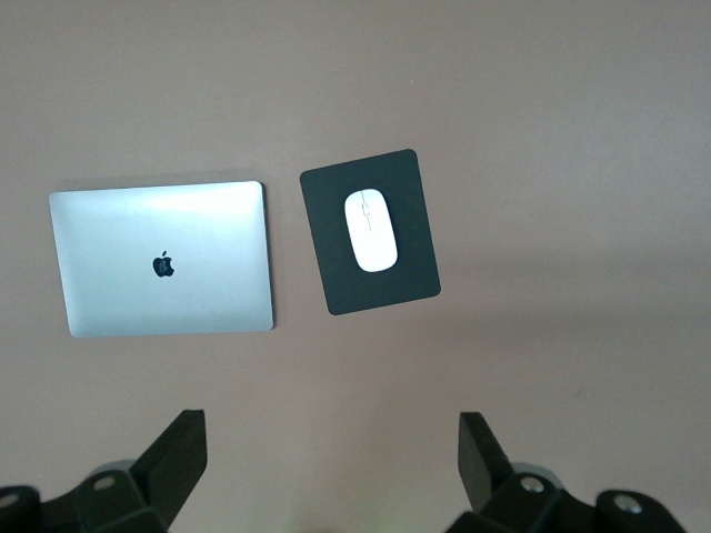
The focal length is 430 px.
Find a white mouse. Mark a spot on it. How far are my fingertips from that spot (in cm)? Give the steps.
Where the fingertips would meet: pixel (332, 434), depth ≈ 16.4 cm
White mouse: pixel (370, 230), depth ≈ 58.8 cm
Forward = object depth - fingertip depth = 58.8 - 16.4 = 42.4 cm
Right of the fingertips ≈ 2.6 cm
Down from the fingertips ≈ -11.8 cm
Distance = √(forward² + right² + down²) = √(42.4² + 2.6² + (-11.8)²) = 44.1 cm
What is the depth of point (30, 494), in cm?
9.8
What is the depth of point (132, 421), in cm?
65.7
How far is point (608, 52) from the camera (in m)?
0.565
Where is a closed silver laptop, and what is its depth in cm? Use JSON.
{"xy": [161, 258], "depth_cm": 61.0}
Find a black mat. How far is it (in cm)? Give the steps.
Pixel: (378, 294)
Edge pixels: (357, 160), (386, 306)
Size in the image = √((386 - 357)² + (306 - 160)²) = 149 px
Real size ≈ 20.9 cm
Depth = focal length · real size / size in the image = 430 · 20.9 / 149 = 60.3 cm
